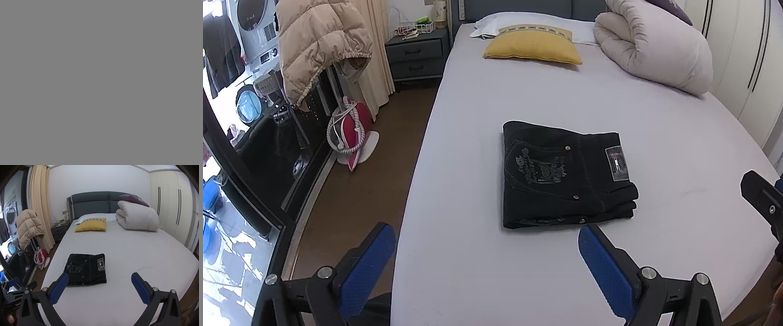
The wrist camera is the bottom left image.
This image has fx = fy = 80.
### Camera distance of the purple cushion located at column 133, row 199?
88.1 centimetres

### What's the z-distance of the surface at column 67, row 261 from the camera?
54.0 centimetres

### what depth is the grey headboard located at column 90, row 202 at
153.8 centimetres

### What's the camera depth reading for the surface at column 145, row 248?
68.1 centimetres

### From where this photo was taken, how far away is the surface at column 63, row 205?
151.4 centimetres

